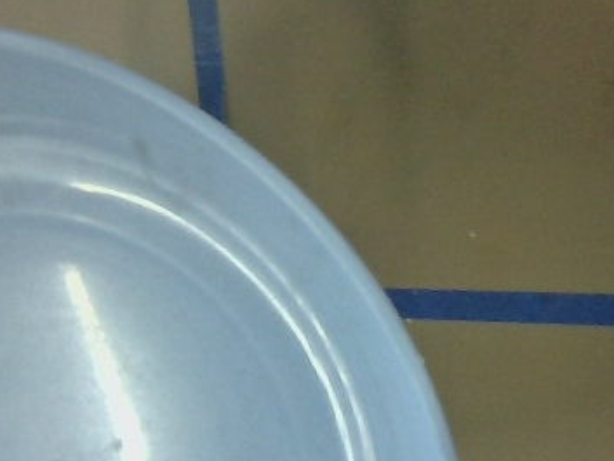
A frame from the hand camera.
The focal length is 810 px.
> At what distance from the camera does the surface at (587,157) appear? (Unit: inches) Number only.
8.9
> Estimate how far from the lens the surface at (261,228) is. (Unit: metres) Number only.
0.170
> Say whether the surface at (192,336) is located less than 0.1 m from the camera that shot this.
no
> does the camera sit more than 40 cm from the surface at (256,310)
no
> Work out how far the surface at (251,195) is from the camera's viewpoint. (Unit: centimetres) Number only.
16.7
